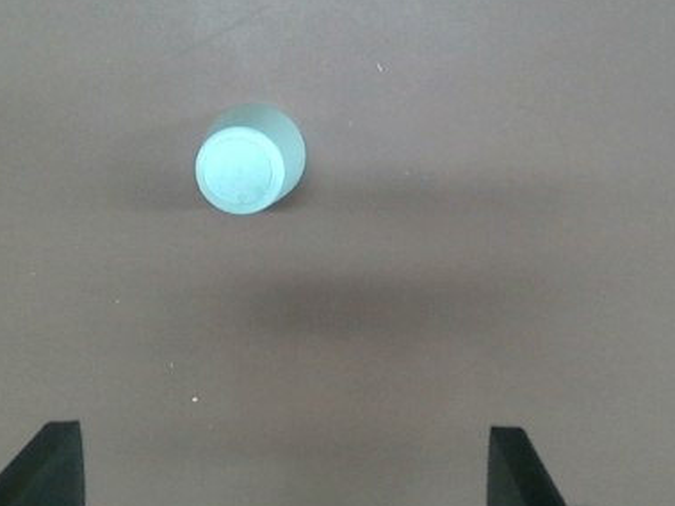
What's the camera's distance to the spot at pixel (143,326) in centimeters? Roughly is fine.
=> roughly 55 cm
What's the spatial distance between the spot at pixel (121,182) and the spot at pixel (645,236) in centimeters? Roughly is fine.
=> roughly 40 cm
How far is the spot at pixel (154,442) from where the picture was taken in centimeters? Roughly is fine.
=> roughly 58 cm
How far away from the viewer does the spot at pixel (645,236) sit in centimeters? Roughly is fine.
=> roughly 53 cm
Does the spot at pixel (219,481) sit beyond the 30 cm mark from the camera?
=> yes
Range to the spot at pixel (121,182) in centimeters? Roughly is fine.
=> roughly 52 cm
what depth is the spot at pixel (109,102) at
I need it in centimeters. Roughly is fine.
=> roughly 50 cm
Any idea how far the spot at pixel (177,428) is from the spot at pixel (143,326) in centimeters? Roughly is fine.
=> roughly 9 cm
